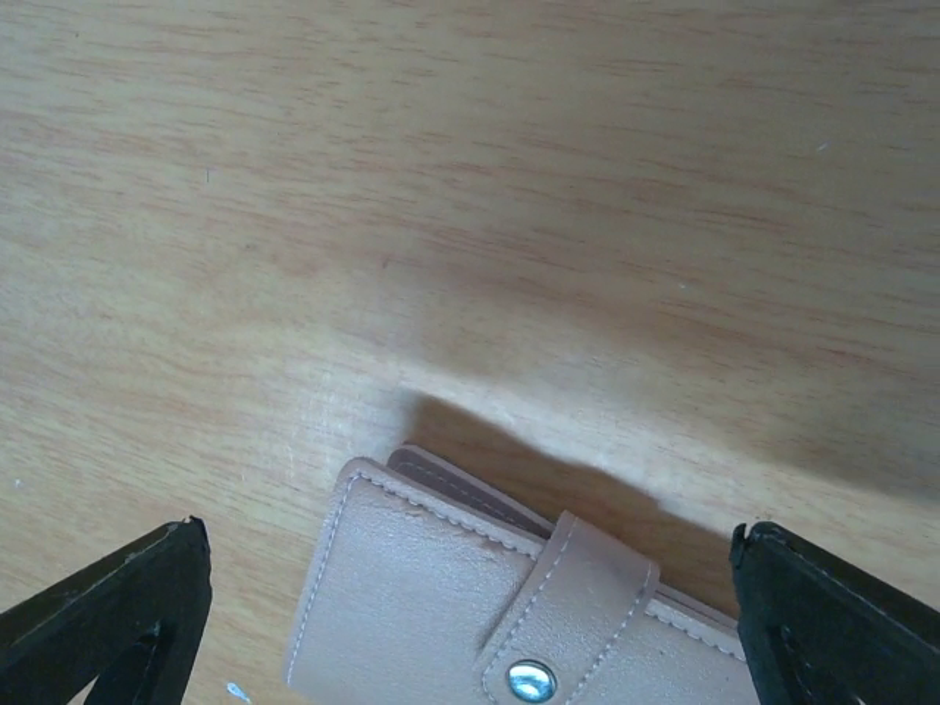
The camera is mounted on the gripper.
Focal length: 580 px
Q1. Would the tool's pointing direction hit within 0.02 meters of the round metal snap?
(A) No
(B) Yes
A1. (A)

